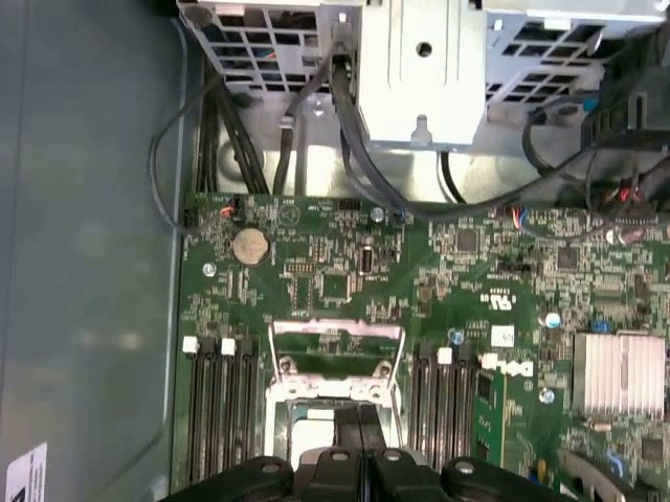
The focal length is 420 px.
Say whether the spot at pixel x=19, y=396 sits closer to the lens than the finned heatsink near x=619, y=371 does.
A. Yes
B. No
A.
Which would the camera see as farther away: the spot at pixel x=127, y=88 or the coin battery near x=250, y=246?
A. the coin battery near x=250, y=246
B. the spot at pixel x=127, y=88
A.
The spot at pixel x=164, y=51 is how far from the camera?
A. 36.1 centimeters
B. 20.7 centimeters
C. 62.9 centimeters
B.
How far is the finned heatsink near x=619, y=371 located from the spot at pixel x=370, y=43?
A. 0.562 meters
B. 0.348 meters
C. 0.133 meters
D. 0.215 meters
D.
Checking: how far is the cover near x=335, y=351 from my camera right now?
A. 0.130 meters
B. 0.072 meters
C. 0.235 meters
C.
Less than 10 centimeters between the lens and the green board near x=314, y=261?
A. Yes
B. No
B.
